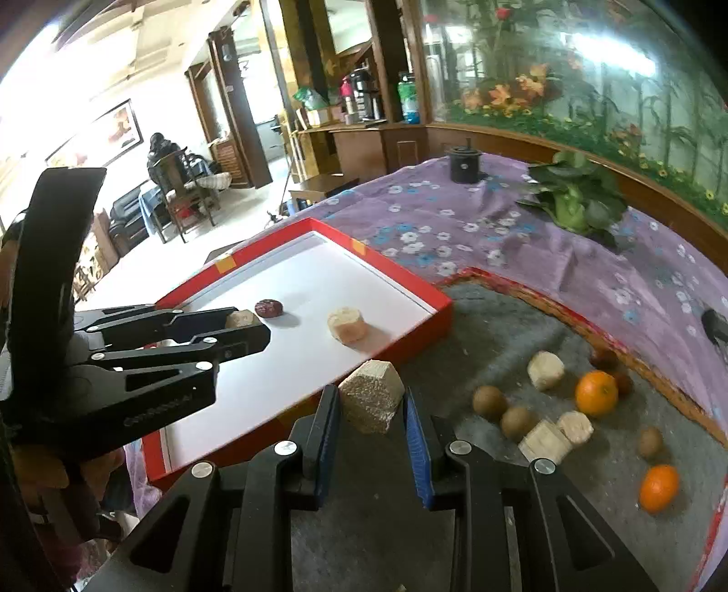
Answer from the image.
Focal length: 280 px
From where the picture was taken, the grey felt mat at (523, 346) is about 193 mm away.
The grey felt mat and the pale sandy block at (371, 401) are 145 mm apart.
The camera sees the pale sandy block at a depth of 113 mm.
